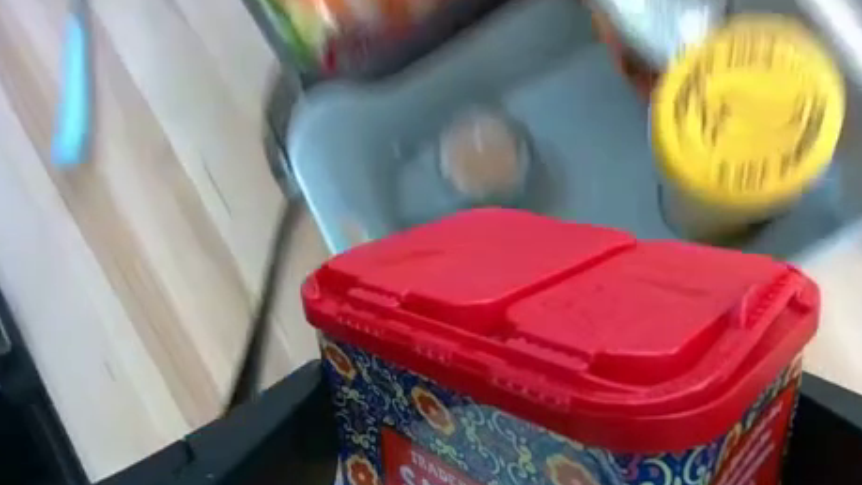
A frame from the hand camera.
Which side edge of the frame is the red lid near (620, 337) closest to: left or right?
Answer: right
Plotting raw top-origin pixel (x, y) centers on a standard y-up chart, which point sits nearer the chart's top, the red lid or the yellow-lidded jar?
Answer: the red lid
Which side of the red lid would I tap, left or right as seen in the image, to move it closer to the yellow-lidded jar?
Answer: left
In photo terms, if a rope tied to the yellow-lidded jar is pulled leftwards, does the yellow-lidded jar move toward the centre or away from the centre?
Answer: toward the centre
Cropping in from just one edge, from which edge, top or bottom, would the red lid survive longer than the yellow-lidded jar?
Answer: top
